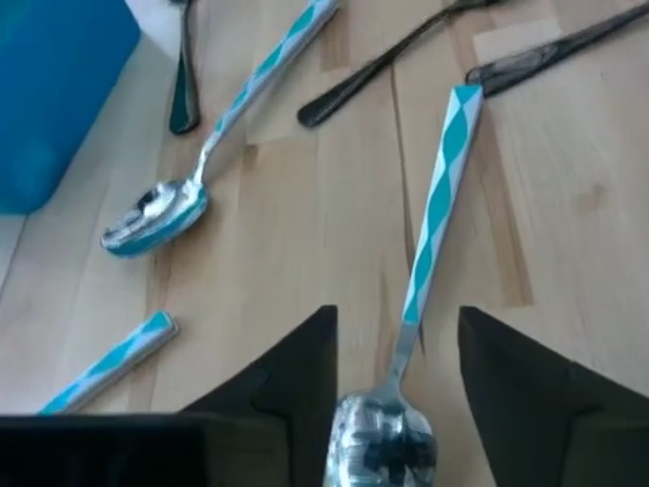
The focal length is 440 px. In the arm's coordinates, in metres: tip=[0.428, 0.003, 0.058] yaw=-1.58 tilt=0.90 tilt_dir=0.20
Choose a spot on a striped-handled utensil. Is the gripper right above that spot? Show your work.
Striped-handled utensil: pixel (380, 441)
Going straight down, the gripper lands at: (429, 382)
Offset right in the image ≈ -0.016 m
Offset up in the image ≈ -0.022 m
Image right, in the arm's axes = (cos(yaw), sin(yaw)) = (cos(-1.58), sin(-1.58)) = (-0.009, -1.000)
Image up, in the arm's axes = (-sin(yaw), cos(yaw)) = (1.000, -0.009)
Move = offset right * image right + offset up * image up = -0.016 * (-0.009, -1.000) + (-0.022) * (1.000, -0.009) = (-0.022, 0.016) m
New position = tip + move = (0.428, 0.003) + (-0.022, 0.016) = (0.406, 0.019) m
Distance to move = sqrt((-0.022)^2 + 0.016^2) = 0.027 m
Lined up (within 0.02 m)? 0.027 >= 0.02, so no
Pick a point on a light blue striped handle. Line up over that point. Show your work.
Light blue striped handle: pixel (465, 99)
Going straight down, the gripper lands at: (429, 382)
Offset right in the image ≈ 0.029 m
Offset up in the image ≈ 0.125 m
Image right, in the arm's axes = (cos(yaw), sin(yaw)) = (cos(-1.58), sin(-1.58)) = (-0.009, -1.000)
Image up, in the arm's axes = (-sin(yaw), cos(yaw)) = (1.000, -0.009)
Move = offset right * image right + offset up * image up = 0.029 * (-0.009, -1.000) + 0.125 * (1.000, -0.009) = (0.125, -0.030) m
New position = tip + move = (0.428, 0.003) + (0.125, -0.030) = (0.553, -0.027) m
Distance to move = sqrt(0.125^2 + (-0.030)^2) = 0.129 m
Already lined up (within 0.02 m)? 0.129 >= 0.02, so no
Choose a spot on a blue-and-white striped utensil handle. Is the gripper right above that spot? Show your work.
Blue-and-white striped utensil handle: pixel (156, 332)
Going straight down, the gripper lands at: (429, 382)
Offset right in the image ≈ -0.116 m
Offset up in the image ≈ 0.025 m
Image right, in the arm's axes = (cos(yaw), sin(yaw)) = (cos(-1.58), sin(-1.58)) = (-0.009, -1.000)
Image up, in the arm's axes = (-sin(yaw), cos(yaw)) = (1.000, -0.009)
Move = offset right * image right + offset up * image up = -0.116 * (-0.009, -1.000) + 0.025 * (1.000, -0.009) = (0.026, 0.116) m
New position = tip + move = (0.428, 0.003) + (0.026, 0.116) = (0.454, 0.119) m
Distance to move = sqrt(0.026^2 + 0.116^2) = 0.119 m
Lined up (within 0.02 m)? 0.119 >= 0.02, so no
